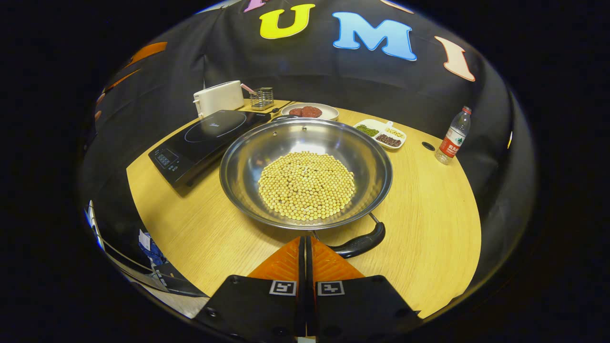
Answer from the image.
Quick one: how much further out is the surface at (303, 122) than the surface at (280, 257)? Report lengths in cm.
20.8 centimetres.
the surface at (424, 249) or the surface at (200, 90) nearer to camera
The surface at (424, 249).
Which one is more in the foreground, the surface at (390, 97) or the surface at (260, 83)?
The surface at (390, 97).
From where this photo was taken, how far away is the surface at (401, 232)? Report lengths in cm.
20.1 centimetres.
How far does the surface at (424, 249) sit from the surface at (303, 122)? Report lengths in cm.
36.7 centimetres.
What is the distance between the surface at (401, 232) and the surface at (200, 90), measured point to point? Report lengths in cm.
122.5 centimetres.
